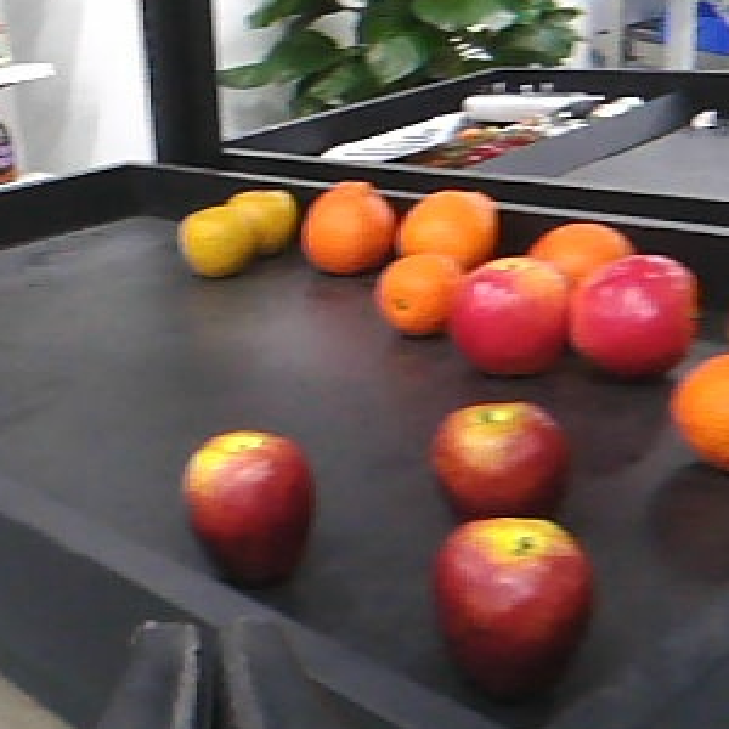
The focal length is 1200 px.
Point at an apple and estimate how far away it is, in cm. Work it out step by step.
Position in the image: (513, 577)
Edges: (512, 518), (512, 698)
Size in the image = 698 − 518 = 180 px
Physical size ≈ 8.4 cm
Distance = focal length × physical size ÷ size in the image = 1200 × 8.4 ÷ 180 = 56.0 cm
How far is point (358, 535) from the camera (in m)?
0.74
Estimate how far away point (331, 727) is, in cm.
9.4
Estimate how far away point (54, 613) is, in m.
0.64
